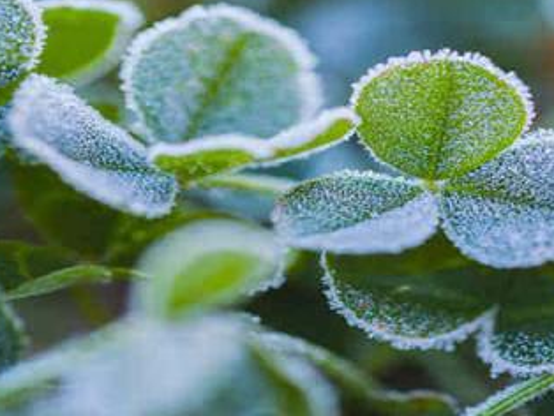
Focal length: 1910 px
How wide is the round leaf near (440, 111) from the gripper's point of view?

0.4in

What's the camera depth reading for the heart-shaped leaf near (507, 304)?
A. 4.8in
B. 2.4in
C. 1.2in
D. 0.6in

A.

The round leaf near (440, 111) is how far from the camera?
A. 4.6in
B. 9.9in

A.

